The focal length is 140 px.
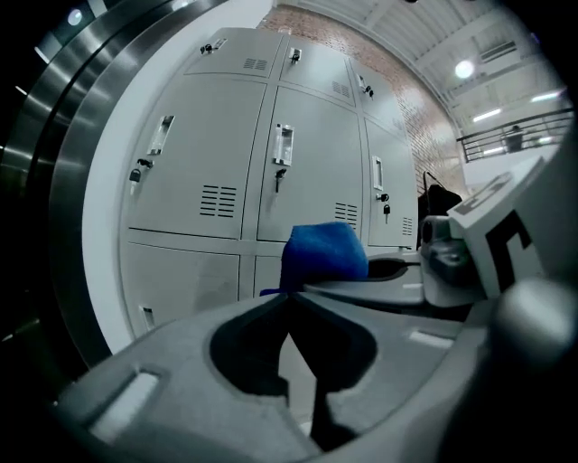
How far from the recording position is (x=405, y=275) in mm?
74

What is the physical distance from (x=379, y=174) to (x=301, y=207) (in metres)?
0.286

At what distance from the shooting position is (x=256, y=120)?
0.865 feet

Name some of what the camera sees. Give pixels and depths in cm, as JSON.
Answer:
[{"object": "cloth", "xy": [323, 255], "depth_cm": 11.3}]

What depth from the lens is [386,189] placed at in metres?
0.364

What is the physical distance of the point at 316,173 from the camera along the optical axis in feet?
0.992

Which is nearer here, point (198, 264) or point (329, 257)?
point (329, 257)

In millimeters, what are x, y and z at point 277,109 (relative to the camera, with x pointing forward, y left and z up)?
(276, 29, 301)

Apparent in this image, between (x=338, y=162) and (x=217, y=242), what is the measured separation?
1.115 ft

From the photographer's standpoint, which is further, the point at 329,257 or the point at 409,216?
the point at 409,216

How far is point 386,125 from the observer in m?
0.376

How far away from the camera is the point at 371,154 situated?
35.0 centimetres

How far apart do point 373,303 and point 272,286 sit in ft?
0.791

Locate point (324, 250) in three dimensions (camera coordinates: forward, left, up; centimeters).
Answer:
(11.5, -3.1, -1.7)

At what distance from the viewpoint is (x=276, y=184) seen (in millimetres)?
271

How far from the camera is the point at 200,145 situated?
0.770 feet

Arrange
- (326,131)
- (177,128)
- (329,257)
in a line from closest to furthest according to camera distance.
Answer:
(329,257)
(177,128)
(326,131)

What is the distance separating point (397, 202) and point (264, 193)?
426 mm
